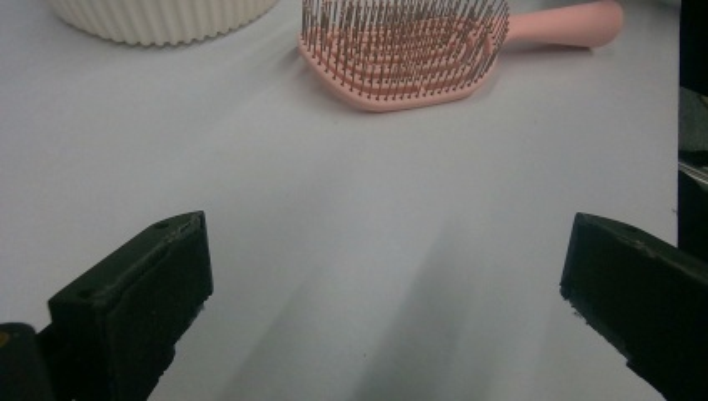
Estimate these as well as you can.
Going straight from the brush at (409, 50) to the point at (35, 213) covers 0.20 metres.
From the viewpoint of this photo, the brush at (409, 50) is 0.21 metres away.
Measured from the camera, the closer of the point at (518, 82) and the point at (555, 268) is the point at (555, 268).
